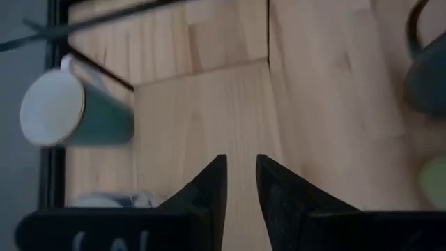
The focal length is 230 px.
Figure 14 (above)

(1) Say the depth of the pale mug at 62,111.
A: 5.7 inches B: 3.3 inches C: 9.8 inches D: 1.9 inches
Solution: C
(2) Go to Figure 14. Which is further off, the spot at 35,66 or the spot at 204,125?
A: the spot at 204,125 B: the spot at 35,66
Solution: B
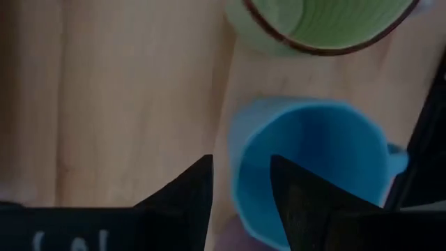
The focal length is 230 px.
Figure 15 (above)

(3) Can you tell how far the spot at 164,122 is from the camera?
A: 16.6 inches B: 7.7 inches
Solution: B
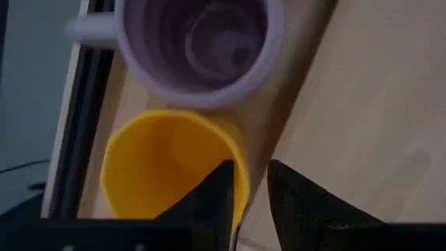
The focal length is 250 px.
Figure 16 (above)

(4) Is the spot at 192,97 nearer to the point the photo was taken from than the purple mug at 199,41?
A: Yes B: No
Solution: A
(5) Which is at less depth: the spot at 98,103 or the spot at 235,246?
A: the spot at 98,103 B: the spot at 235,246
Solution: B
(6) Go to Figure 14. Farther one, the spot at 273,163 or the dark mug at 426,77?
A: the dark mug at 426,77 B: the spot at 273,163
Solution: A
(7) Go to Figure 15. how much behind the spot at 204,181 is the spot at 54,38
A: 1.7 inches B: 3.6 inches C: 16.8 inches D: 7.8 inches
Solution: B
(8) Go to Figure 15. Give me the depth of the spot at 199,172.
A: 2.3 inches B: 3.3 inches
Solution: B
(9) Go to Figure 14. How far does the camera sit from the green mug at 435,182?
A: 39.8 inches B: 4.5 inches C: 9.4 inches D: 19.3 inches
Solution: C
